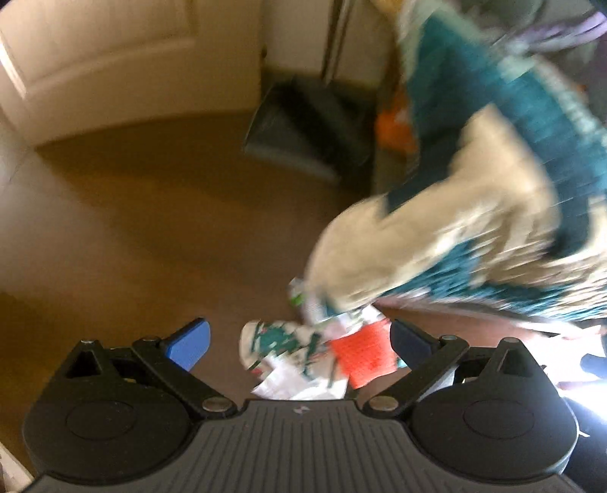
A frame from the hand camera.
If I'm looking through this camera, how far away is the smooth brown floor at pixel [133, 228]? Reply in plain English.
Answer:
Depth: 49.9 cm.
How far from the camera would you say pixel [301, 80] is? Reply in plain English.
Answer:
Estimated at 53.8 cm.
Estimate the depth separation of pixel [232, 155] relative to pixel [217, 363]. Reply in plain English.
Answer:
13.6 cm behind.
